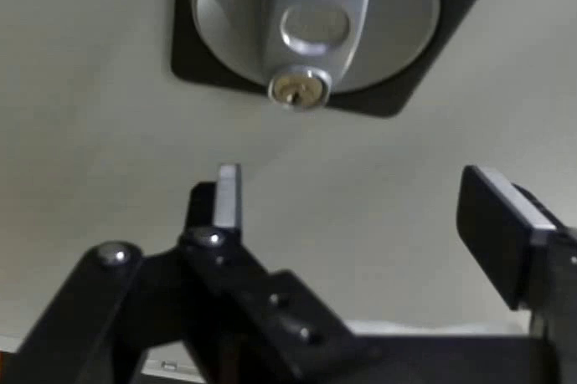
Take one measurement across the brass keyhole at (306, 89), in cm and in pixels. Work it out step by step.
Actual span ~ 2.1 cm
Edges: (268, 89), (328, 89)
Span in pixels = 328 - 268 = 60 px
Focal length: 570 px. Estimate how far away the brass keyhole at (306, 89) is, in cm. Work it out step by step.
Depth = focal length * actual span / span in pixels = 570 * 2.1 / 60 = 19.9 cm
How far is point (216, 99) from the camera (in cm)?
24.3
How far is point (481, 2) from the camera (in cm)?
19.3
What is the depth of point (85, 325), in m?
0.095
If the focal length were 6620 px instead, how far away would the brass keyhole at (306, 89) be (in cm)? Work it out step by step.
Depth = focal length * actual span / span in pixels = 6620 * 2.1 / 60 = 231.7 cm
